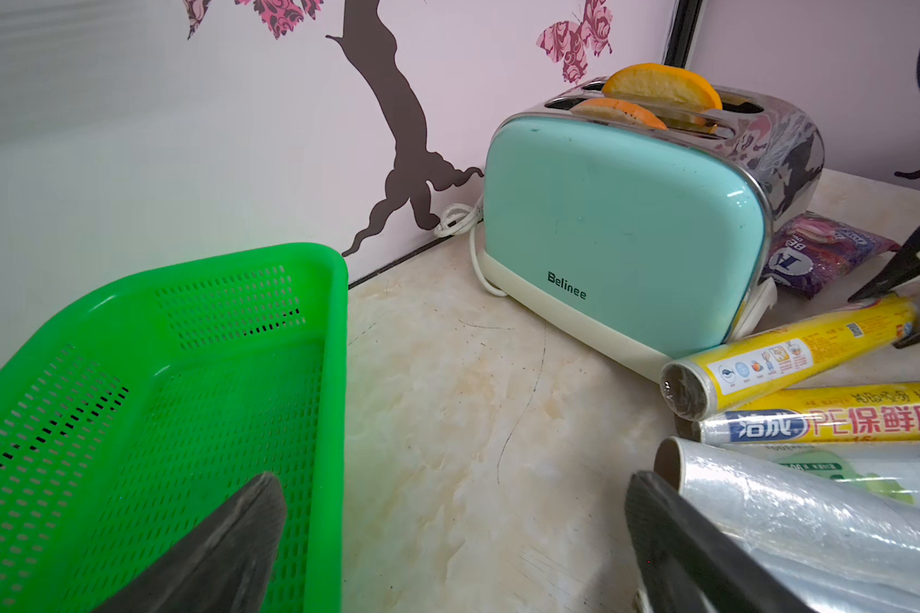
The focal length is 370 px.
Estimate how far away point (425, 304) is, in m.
0.436
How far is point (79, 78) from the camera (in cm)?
29.1
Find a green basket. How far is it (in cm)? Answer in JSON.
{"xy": [177, 385], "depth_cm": 37.3}
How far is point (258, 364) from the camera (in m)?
0.382
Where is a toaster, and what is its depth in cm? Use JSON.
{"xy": [633, 216], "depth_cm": 27.6}
